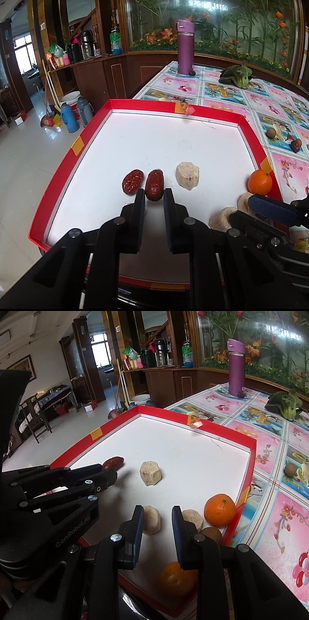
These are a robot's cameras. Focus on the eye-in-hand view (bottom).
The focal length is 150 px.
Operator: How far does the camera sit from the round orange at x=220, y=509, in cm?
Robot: 12.1 cm.
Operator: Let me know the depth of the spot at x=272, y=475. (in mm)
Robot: 176 mm.
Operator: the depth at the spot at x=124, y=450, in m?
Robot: 0.244 m.
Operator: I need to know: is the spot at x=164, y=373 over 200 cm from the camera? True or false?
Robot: False.
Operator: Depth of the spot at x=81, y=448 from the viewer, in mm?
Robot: 244 mm.
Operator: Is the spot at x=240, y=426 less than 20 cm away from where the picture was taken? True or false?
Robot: False.
